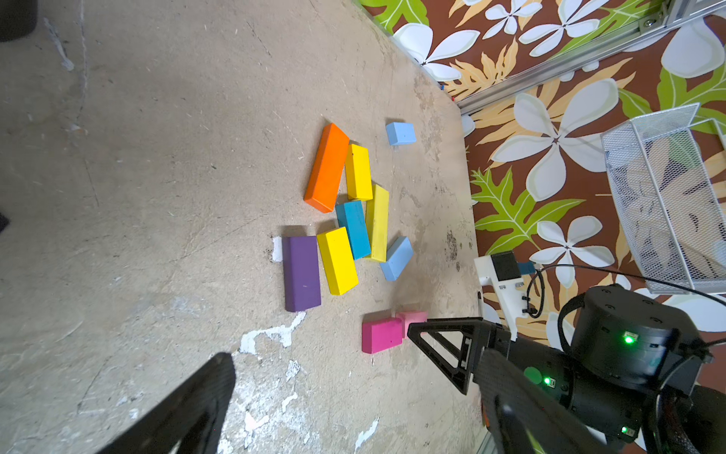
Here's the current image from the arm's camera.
What left-right shift would put the TCP in line with the purple block @ (x=298, y=246)?

left 5.4 centimeters

I'd like the distance from the camera to the orange block @ (x=321, y=194).

roughly 25.3 centimeters

In order to align with the long yellow block @ (x=376, y=207), should the arm translate left or right?

right

So is the pink block @ (x=381, y=331) left of the fingers, or right of them?

right

9 centimeters forward along the gripper axis — would that still leave it short of the purple block @ (x=298, y=246)? True or false?

true

